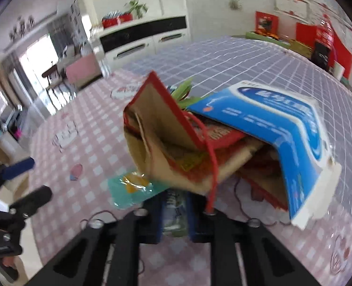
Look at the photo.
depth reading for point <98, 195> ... 13.5 centimetres.
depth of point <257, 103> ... 10.1 centimetres.
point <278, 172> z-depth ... 8.8 centimetres.
